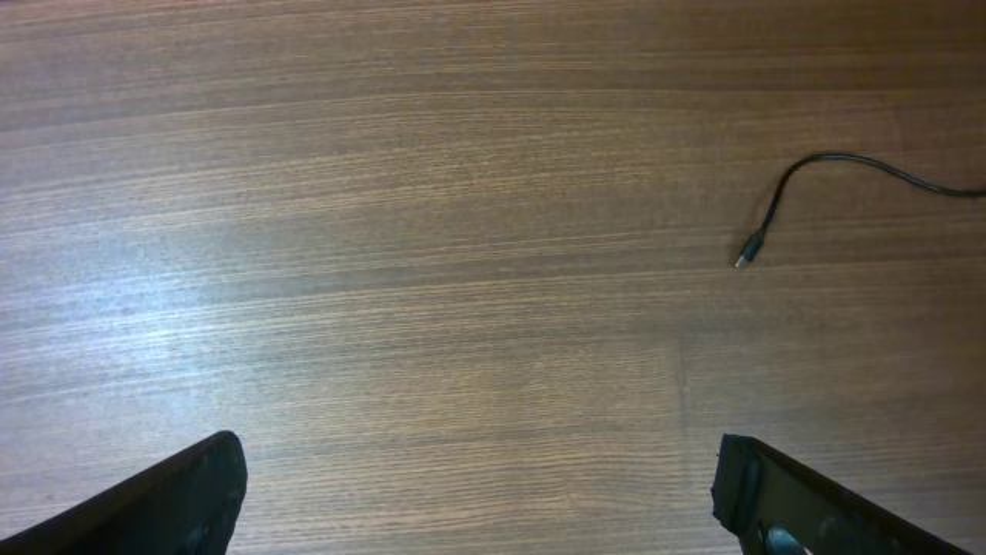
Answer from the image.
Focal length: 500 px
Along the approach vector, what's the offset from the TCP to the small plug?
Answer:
around 23 cm
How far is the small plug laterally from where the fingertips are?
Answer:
17 cm right
